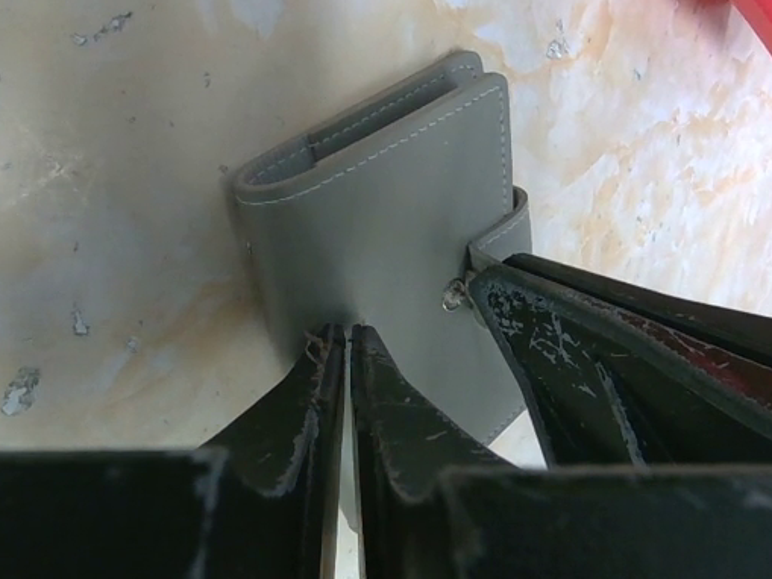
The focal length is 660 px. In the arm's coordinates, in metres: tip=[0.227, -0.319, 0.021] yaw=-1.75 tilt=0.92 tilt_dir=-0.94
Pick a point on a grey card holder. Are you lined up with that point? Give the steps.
Grey card holder: pixel (382, 208)
Spot straight below the gripper: (308, 325)
Error right in the image: about 0.008 m
Error up in the image: about 0.030 m
Image right, in the arm's axes = (cos(yaw), sin(yaw)) = (cos(-1.75), sin(-1.75)) = (-0.178, -0.984)
Image up, in the arm's axes = (-sin(yaw), cos(yaw)) = (0.984, -0.178)
Move = error right * image right + error up * image up = 0.008 * (-0.178, -0.984) + 0.030 * (0.984, -0.178) = (0.028, -0.013) m
New position = tip + move = (0.227, -0.319) + (0.028, -0.013) = (0.255, -0.332) m
Distance to move = sqrt(0.028^2 + (-0.013)^2) = 0.031 m
Lined up (within 0.02 m)? 0.031 >= 0.02, so no
